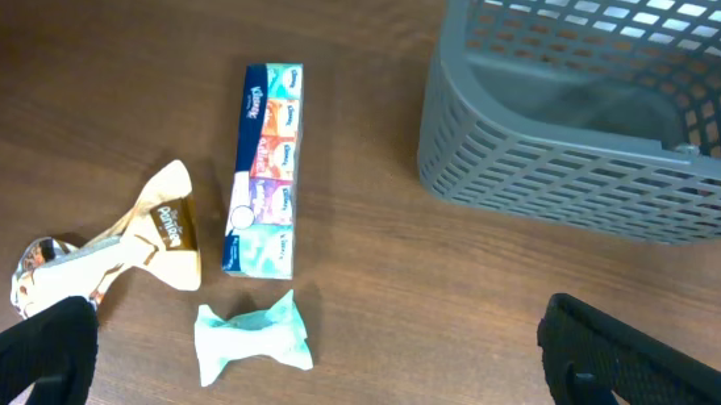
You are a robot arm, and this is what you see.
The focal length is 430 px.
fingertip-to-teal packet seen at <261, 333> distance (mm): 370
